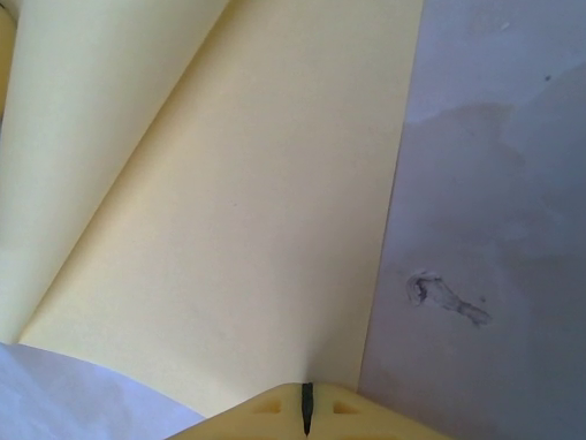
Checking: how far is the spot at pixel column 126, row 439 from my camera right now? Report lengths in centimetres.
That's 13.0 centimetres.
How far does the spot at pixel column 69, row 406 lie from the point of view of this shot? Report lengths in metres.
0.140 metres from the camera.
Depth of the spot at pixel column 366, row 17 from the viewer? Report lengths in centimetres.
About 7.0 centimetres.
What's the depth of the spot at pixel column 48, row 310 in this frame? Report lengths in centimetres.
13.1 centimetres or so.
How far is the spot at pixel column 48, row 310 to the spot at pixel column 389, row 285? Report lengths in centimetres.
~10.3 centimetres
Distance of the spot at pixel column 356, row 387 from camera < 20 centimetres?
Yes.
